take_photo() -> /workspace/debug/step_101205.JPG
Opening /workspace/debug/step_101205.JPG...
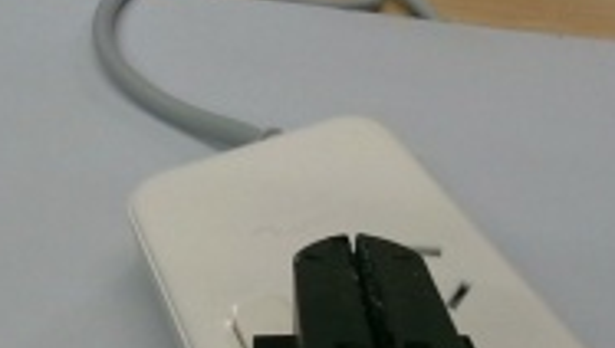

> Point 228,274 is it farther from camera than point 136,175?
Nope
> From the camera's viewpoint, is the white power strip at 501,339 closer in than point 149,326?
Yep
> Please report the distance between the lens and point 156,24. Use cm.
Around 28.2 centimetres
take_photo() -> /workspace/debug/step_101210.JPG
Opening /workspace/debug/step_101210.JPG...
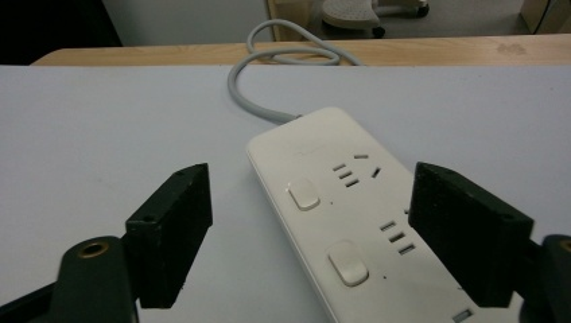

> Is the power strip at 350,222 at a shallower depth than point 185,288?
Yep
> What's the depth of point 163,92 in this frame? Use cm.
Around 30.7 centimetres
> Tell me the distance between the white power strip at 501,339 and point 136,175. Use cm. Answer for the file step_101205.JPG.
Around 12.6 centimetres
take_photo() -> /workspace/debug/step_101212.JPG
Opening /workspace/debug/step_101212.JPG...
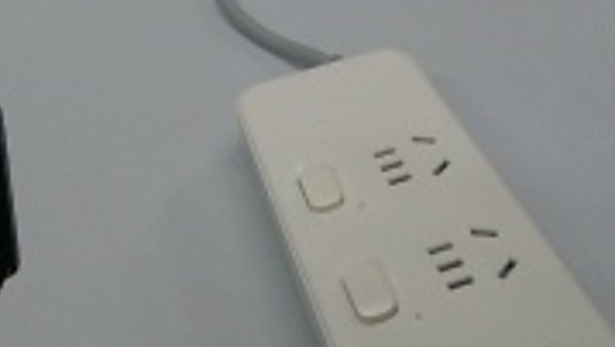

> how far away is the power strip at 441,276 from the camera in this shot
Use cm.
Around 21.6 centimetres
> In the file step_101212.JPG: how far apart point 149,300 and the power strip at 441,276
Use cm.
Around 9.9 centimetres
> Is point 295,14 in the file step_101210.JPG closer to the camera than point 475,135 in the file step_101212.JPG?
Nope
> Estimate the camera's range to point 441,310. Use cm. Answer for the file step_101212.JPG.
Around 20.9 centimetres
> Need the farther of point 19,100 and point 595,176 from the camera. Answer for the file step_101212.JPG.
Point 19,100
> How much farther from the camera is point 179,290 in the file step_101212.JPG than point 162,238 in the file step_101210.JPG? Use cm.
18.9 centimetres
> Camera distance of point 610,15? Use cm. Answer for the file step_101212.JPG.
Around 33.2 centimetres
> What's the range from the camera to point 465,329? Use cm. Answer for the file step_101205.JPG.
Around 13.9 centimetres
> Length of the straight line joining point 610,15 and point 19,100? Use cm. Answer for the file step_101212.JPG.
Around 26.8 centimetres
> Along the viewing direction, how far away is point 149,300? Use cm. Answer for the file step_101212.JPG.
Around 25.5 centimetres
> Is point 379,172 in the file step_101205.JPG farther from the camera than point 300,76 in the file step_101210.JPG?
Nope
